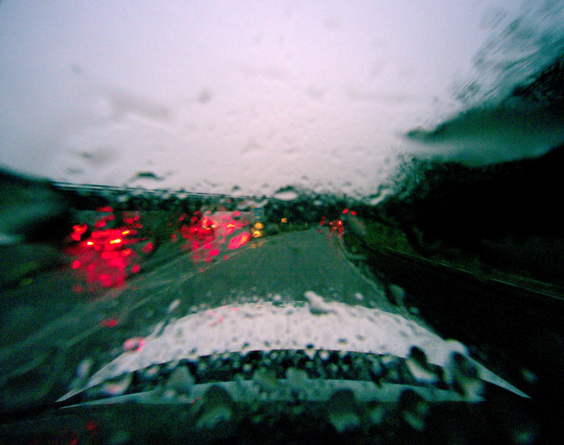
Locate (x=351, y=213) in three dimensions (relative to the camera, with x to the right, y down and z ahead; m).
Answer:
(6.10, -0.72, 19.53)

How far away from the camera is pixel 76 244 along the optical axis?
11.4 metres

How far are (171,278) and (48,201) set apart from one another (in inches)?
1337

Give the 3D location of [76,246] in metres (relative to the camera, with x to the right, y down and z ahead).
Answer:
(-11.29, 1.36, 11.40)

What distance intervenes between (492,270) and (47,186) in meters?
40.6

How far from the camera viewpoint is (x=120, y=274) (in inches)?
272

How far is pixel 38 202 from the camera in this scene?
25890 millimetres

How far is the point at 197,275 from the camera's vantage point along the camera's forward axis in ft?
20.2

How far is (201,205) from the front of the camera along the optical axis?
41426mm

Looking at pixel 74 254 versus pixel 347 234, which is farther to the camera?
pixel 347 234

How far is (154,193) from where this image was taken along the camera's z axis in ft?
115

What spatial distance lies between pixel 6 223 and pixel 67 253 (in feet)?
116

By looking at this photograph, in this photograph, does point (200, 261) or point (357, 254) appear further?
point (357, 254)

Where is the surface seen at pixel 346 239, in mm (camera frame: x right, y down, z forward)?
(4705, 1374, 16440)

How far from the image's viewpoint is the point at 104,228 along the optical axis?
11.8 meters

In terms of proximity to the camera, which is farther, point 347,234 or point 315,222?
point 315,222

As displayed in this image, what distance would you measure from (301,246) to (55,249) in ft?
68.0

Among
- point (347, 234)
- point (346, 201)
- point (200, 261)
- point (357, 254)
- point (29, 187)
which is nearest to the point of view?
point (200, 261)

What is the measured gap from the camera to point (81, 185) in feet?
91.2

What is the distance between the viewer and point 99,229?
38.3ft

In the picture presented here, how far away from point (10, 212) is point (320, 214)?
54288mm

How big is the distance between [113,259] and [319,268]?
38.8 feet

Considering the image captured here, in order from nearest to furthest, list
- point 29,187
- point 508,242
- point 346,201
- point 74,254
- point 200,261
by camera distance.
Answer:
1. point 200,261
2. point 74,254
3. point 508,242
4. point 29,187
5. point 346,201
